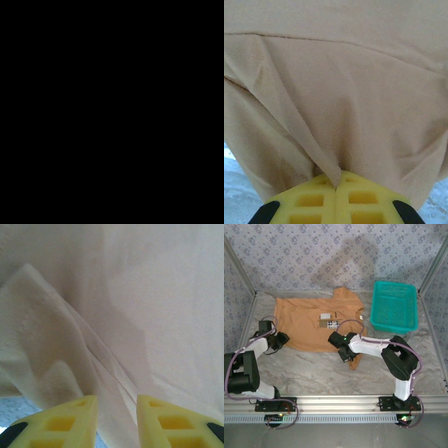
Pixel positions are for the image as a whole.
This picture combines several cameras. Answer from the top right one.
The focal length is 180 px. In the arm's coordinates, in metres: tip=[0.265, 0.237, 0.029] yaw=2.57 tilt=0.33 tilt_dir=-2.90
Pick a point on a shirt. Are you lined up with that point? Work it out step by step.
Shirt: at (361, 93)
Going straight down, the gripper lands at: (332, 173)
Offset right in the image ≈ 0.019 m
Offset up in the image ≈ 0.043 m
Image right, in the arm's axes = (cos(yaw), sin(yaw)) = (cos(2.57), sin(2.57)) = (-0.841, 0.541)
Image up, in the arm's axes = (-sin(yaw), cos(yaw)) = (-0.541, -0.841)
Move = offset right × image right + offset up × image up = 0.019 × (-0.841, 0.541) + 0.043 × (-0.541, -0.841) = (-0.039, -0.026) m
Goal = tip + move = (0.265, 0.237) + (-0.039, -0.026) = (0.226, 0.211) m
Length of the move = √((-0.039)² + (-0.026)²) = 0.047 m
Lined up (within 0.02 m)? 0.047 ≥ 0.02, so no
